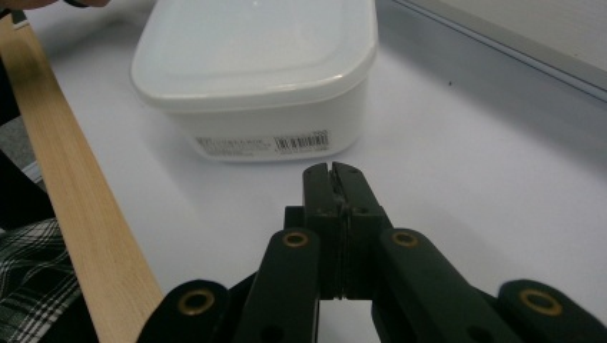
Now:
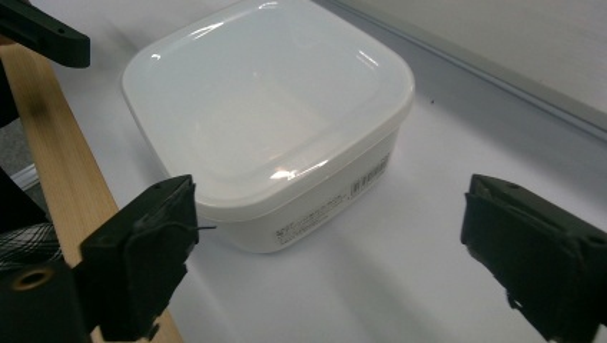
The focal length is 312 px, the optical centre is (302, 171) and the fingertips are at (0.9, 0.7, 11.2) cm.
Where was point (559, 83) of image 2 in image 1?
[597, 57]
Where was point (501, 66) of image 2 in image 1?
[531, 40]
